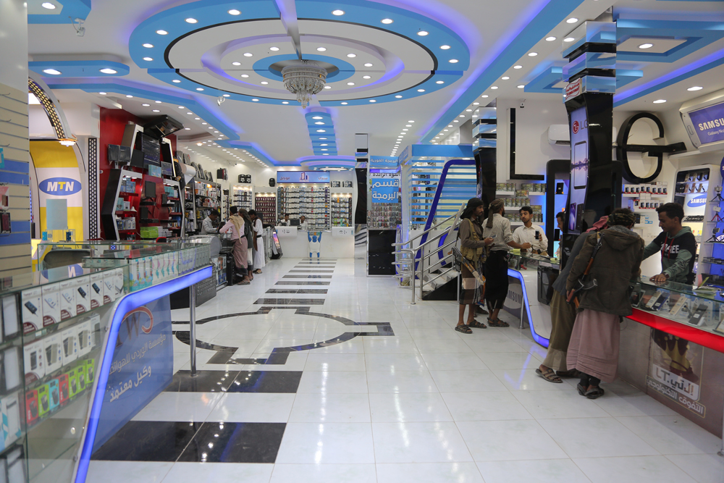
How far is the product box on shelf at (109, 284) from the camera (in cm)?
217.6
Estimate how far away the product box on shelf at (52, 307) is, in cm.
174.2
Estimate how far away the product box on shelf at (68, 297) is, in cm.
184.9
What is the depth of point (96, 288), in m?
2.059
